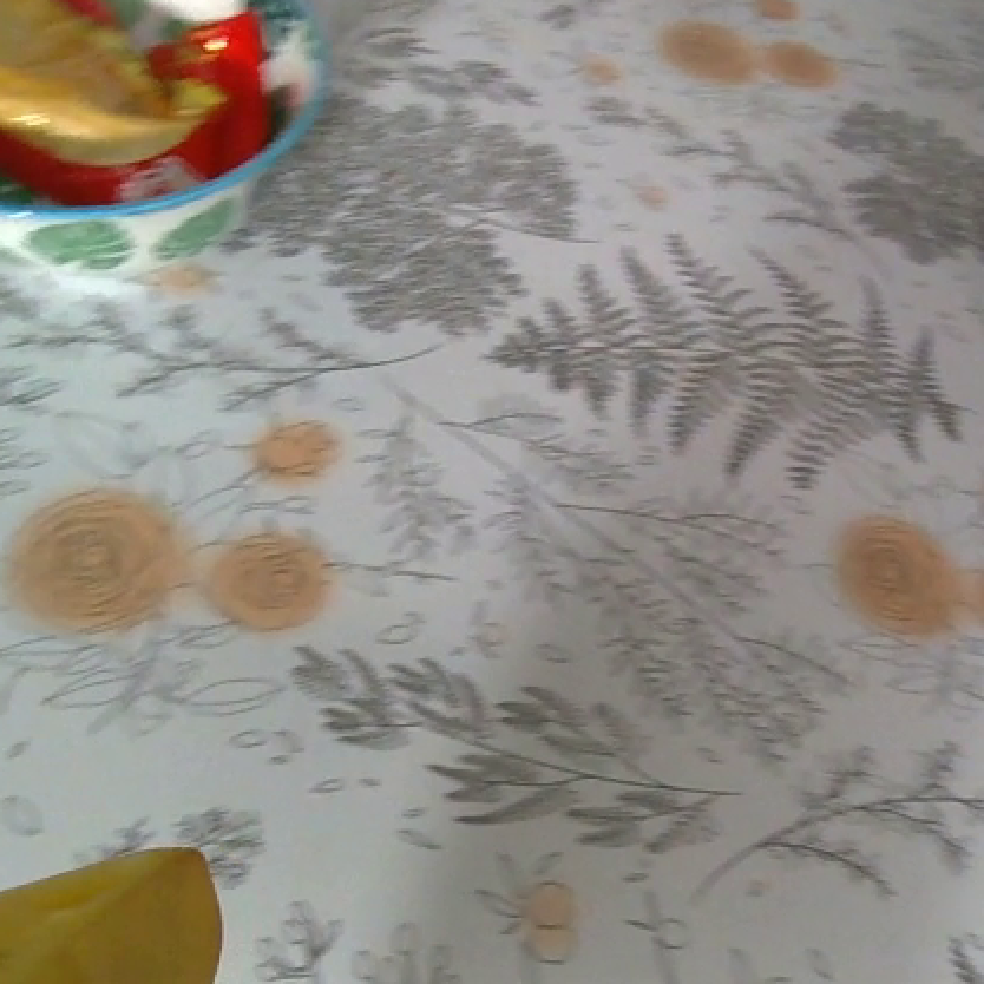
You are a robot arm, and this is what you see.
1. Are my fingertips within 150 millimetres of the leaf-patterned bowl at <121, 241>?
Nope.
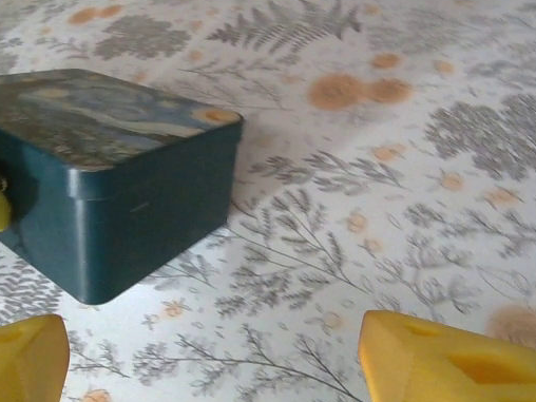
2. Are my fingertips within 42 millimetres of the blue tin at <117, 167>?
Nope.
